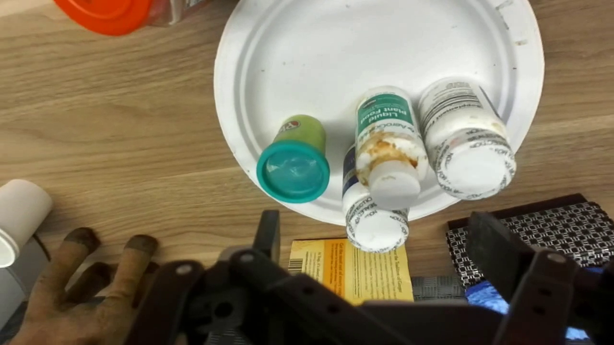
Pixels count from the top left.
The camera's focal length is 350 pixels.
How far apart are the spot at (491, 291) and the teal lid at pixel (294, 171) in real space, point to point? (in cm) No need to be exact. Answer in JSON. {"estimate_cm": 17}
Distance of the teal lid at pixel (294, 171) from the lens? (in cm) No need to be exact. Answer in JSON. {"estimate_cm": 24}
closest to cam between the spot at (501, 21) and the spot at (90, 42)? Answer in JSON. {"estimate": "spot at (501, 21)"}
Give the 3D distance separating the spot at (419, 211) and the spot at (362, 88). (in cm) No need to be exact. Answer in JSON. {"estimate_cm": 12}
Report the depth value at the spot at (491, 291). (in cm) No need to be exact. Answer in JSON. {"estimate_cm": 26}
